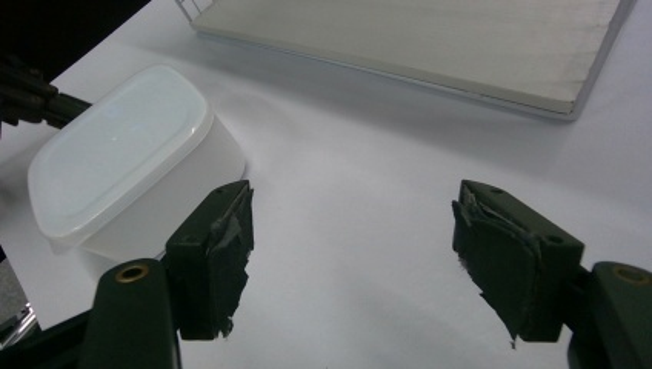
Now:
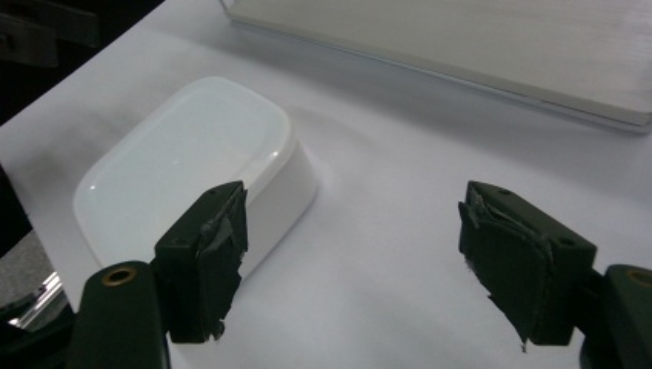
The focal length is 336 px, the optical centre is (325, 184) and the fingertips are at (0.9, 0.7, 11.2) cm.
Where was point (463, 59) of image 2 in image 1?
[409, 58]
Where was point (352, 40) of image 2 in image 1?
[307, 45]
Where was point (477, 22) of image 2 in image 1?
[423, 23]
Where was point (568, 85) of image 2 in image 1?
[503, 79]
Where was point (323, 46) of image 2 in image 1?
[282, 52]
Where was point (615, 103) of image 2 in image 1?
[544, 94]
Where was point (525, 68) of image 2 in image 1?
[465, 65]
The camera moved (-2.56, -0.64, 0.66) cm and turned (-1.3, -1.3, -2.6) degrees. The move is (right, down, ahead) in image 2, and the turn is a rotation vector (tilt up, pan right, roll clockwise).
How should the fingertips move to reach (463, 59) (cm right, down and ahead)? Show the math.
In image 1: (409, 58)
Lens distortion: small
Without the rotation = (409, 58) rotated by (1.3, 1.3, 2.6) degrees = (424, 53)
Parallax in x = 424 - 463 = -39 px
Pixels from centre = 424 - 325 = 99 px
Depth = (focal length * move right - pixels from centre * move ahead) / parallax = (336 * (-2.56) - 99 * 0.66) / (-39) = (-860.16 - 65.34) / (-39) = -925.5 / (-39) = 23.7 cm
Right of the camera = (x - centre x) * depth / focal length = (463 - 325) * 23.7 / 336 = 9.7 cm
Down from the camera = (y - centre y) * depth / focal length = (59 - 184) * 23.7 / 336 = -8.8 cm
From the fingertips = (right, down, depth) - fingertips = (9.7, -8.8, 23.7) - (0.9, 0.7, 11.2) = (8.8, -9.5, 12.5) cm
Would closing now pinch that exact spot? no
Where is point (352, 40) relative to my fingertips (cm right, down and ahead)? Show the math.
In image 1: (307, 45)
Lens distortion: small
Without the rotation = (307, 45) rotated by (1.3, 1.3, 2.6) degrees = (321, 36)
Parallax in x = 321 - 352 = -31 px
Pixels from centre = 321 - 325 = -4 px
Depth = (focal length * move right - pixels from centre * move ahead) / parallax = (336 * (-2.56) - (-4) * 0.66) / (-31) = (-860.16 - (-2.64)) / (-31) = -857.52 / (-31) = 27.7 cm
Right of the camera = (x - centre x) * depth / focal length = (352 - 325) * 27.7 / 336 = 2.2 cm
Down from the camera = (y - centre y) * depth / focal length = (40 - 184) * 27.7 / 336 = -11.9 cm
From the fingertips = (right, down, depth) - fingertips = (2.2, -11.9, 27.7) - (0.9, 0.7, 11.2) = (1.3, -12.6, 16.5) cm
Would closing now pinch that exact spot? no
